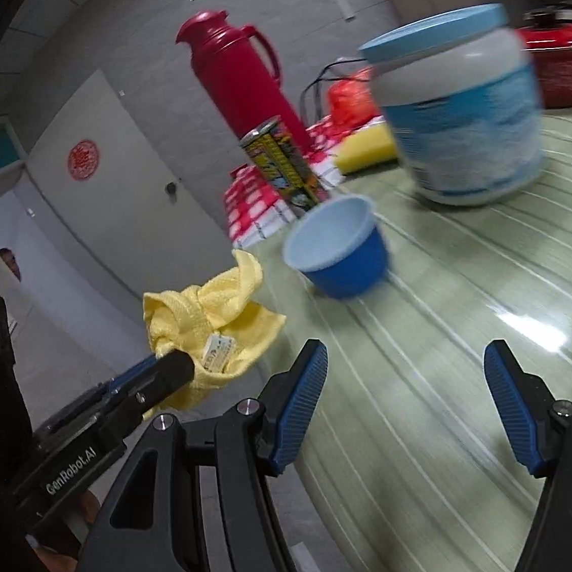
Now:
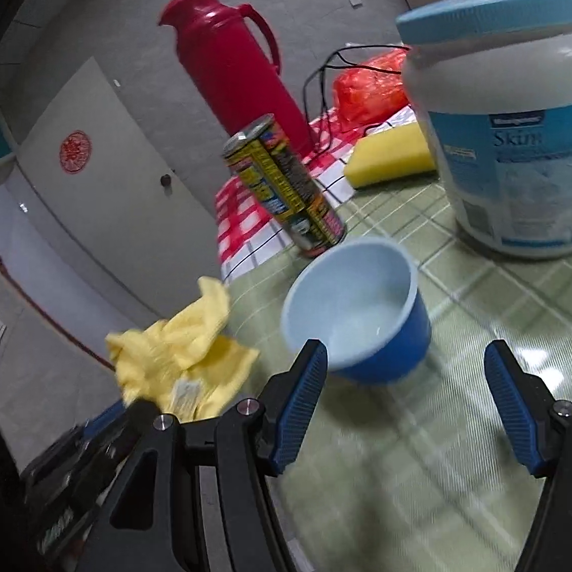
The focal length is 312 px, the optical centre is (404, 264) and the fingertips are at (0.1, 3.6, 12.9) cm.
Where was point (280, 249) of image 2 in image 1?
[283, 224]
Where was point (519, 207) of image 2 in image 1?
[445, 164]
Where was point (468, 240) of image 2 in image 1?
[422, 200]
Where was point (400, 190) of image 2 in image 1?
[377, 173]
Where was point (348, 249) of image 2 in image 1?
[330, 206]
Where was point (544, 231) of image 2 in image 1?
[464, 180]
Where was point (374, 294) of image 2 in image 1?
[347, 234]
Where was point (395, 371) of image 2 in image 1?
[362, 283]
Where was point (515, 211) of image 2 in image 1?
[443, 168]
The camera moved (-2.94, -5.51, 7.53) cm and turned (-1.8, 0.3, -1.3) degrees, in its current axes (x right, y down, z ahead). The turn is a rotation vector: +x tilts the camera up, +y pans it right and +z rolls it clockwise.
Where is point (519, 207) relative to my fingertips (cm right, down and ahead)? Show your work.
In image 1: (445, 164)
Lens distortion: small
Without the rotation = (445, 164) rotated by (1.8, -0.3, 1.3) degrees = (446, 154)
Disparity in x = 446 - 519 = -73 px
Pixels from centre = 446 - 404 = 42 px
Depth = (focal length * move right - pixels from centre * move ahead) / disparity = (312 * (-2.94) - 42 * 7.53) / (-73) = (-917.28 - 316.26) / (-73) = -1233.54 / (-73) = 16.9 cm
Right of the camera: about 6.6 cm
Down from the camera: about -3.3 cm
From the fingertips = (right, down, depth) - fingertips = (6.6, -3.3, 16.9) - (0.1, 3.6, 12.9) = (6.5, -6.9, 4.0) cm
Between the fingers? no
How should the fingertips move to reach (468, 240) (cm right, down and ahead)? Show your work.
In image 1: (422, 200)
Lens distortion: small
Without the rotation = (422, 200) rotated by (1.8, -0.3, 1.3) degrees = (422, 190)
Disparity in y = 190 - 240 = -50 px
Pixels from centre = 190 - 264 = -74 px
Depth = (focal length * move down - pixels from centre * move ahead) / disparity = (312 * (-5.51) - (-74) * 7.53) / (-50) = (-1719.12 - (-557.22)) / (-50) = -1161.9 / (-50) = 23.2 cm
Right of the camera: about 4.9 cm
Down from the camera: about -1.9 cm
From the fingertips = (right, down, depth) - fingertips = (4.9, -1.9, 23.2) - (0.1, 3.6, 12.9) = (4.8, -5.5, 10.3) cm
Between the fingers? no
